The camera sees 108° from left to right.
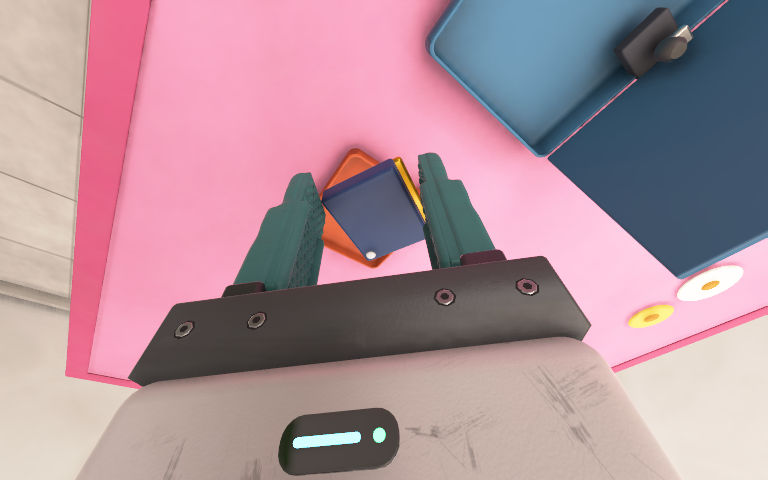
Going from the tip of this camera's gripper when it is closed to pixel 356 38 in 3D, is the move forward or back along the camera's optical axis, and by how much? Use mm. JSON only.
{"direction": "forward", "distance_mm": 87}

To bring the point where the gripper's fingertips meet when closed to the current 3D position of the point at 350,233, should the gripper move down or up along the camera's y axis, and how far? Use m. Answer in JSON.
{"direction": "down", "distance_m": 0.025}

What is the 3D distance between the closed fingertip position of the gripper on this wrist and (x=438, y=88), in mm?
173

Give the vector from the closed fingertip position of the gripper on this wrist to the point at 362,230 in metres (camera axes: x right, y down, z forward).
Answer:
(-0.004, 0.023, 0.015)

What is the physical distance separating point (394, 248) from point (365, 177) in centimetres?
5.1

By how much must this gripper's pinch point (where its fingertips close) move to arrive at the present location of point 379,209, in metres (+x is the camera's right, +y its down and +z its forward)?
(0.006, 0.012, 0.005)

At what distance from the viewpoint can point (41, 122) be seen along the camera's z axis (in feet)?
3.067

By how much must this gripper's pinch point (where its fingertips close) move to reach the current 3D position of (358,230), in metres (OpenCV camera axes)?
(-0.007, 0.023, 0.014)

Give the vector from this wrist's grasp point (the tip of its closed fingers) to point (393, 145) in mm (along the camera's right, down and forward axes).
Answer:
(18, -72, 149)

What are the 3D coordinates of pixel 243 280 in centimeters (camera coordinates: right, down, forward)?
(-4.5, 1.3, 9.0)

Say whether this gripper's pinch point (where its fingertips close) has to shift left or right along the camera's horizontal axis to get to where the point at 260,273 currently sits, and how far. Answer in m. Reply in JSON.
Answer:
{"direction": "left", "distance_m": 0.031}

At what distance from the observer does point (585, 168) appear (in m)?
0.247

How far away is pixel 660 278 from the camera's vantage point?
1.534 feet

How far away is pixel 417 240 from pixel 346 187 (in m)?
0.055

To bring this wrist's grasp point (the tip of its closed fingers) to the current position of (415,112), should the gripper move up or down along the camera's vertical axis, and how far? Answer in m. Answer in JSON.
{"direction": "up", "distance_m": 0.098}

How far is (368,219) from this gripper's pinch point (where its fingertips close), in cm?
1.9

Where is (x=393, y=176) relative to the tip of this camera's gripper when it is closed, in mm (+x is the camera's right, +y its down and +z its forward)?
(13, -4, -8)

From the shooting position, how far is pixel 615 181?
224mm

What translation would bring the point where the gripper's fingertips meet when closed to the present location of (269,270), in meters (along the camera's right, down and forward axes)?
(-0.029, 0.038, -0.058)

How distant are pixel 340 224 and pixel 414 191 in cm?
4.6
